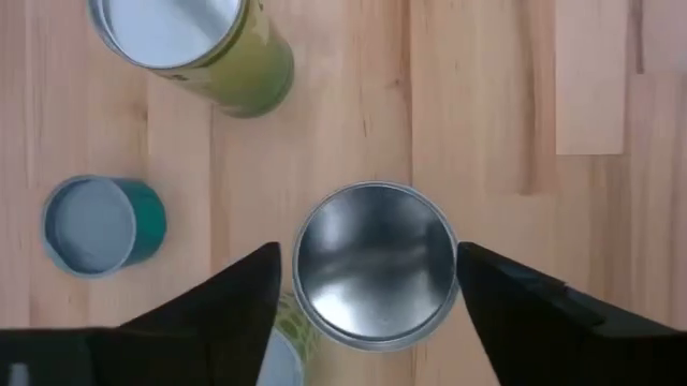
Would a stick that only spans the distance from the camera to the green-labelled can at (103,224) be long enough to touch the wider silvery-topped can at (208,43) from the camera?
yes
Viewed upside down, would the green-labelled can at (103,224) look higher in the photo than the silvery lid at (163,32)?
yes
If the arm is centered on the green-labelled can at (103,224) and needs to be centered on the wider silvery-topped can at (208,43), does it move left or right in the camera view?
right
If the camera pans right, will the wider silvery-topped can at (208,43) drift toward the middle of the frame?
no
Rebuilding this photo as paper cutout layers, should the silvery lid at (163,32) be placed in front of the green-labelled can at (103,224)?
yes
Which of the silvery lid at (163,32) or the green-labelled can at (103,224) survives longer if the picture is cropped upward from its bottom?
the silvery lid
